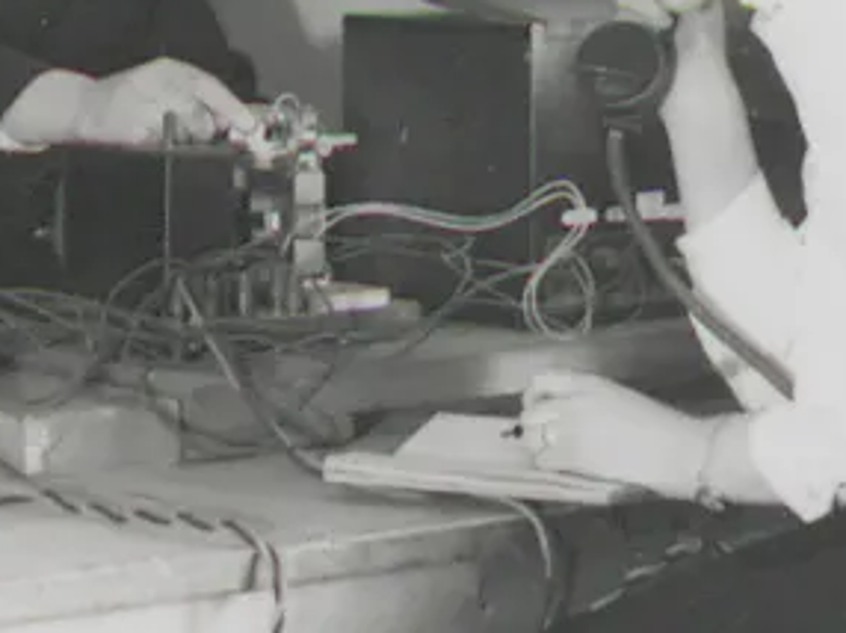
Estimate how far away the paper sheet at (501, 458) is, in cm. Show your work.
Endpoints: (320, 466), (647, 495)
Physical size ≈ 25.7 cm
Size in pixels = √((647 − 320)² + (495 − 466)²) = 328 px
Focal length ≈ 5170 px
Distance from the camera = focal length × physical size / size in pixels = 5170 × 25.7 / 328 = 405.1 cm
